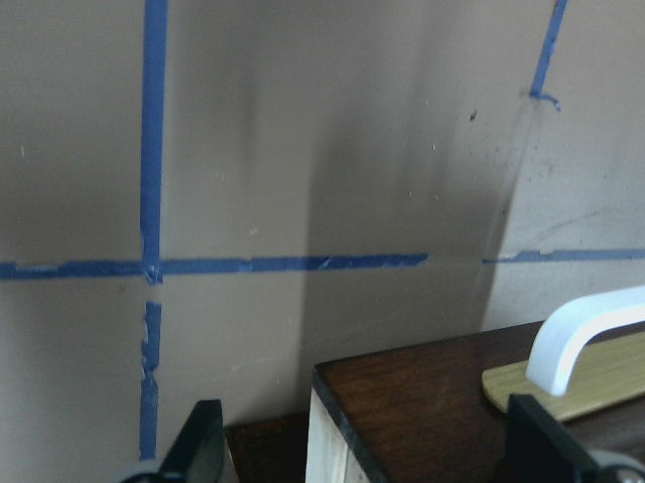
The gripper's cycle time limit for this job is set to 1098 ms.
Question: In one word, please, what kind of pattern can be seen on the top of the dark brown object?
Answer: Woodgrain

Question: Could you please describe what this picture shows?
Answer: A grey surface marked with strips of blue tape, with a dark brown wooden object, a light wooden piece and a curved white part at the lower right, and dark gripper tips along the bottom edge.

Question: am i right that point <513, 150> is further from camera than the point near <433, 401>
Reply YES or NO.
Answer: YES.

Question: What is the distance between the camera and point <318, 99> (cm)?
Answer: 25.7

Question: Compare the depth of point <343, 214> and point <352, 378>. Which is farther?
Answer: point <343, 214>

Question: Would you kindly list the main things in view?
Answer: Blue tape, grey surface, dark brown wooden object, light wooden piece, curved white part, gripper tips

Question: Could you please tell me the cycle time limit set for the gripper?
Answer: 1098 ms

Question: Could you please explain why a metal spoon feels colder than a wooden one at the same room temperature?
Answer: Metal conducts heat away from your hand faster than wood does.

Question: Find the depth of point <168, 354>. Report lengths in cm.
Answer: 28.4

